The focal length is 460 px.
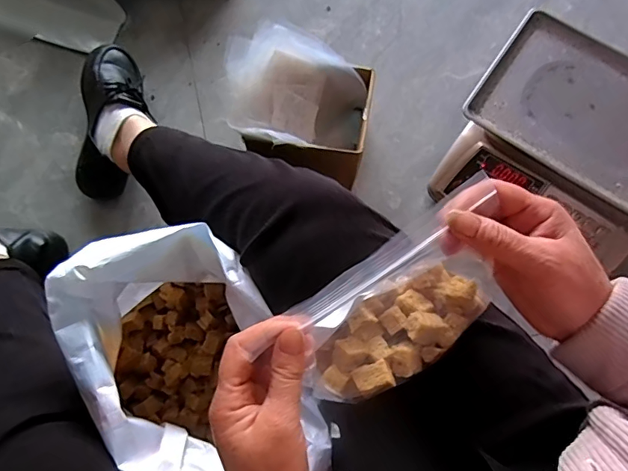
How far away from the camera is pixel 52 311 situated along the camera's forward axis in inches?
17.65

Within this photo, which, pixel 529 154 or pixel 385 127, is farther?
pixel 385 127

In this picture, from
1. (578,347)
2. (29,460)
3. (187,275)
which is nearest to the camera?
(578,347)

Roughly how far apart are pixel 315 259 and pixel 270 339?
5.58 inches

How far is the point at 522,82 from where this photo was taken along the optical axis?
71.3 cm

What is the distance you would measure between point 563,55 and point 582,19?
0.227m

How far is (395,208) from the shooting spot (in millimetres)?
759

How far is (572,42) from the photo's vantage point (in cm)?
74.0

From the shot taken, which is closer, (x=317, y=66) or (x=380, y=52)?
(x=317, y=66)

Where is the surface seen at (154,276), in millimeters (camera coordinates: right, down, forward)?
(-170, 43, 492)

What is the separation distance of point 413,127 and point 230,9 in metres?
0.406

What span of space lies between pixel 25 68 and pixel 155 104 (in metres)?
0.252

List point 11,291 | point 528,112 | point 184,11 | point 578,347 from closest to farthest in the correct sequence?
point 578,347, point 11,291, point 528,112, point 184,11

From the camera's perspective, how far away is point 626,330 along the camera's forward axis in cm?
29.0

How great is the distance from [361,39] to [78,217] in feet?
1.930

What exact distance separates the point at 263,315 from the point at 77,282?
181mm

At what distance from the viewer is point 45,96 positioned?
0.784 m

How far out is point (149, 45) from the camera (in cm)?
83.9

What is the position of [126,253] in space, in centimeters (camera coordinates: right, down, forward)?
(-18.3, 1.7, 45.3)

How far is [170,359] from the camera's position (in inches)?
22.82

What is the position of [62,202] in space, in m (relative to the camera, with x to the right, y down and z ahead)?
(-0.407, -0.053, 0.749)

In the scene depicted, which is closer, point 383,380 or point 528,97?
point 383,380

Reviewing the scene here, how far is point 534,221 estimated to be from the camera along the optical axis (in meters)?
0.309
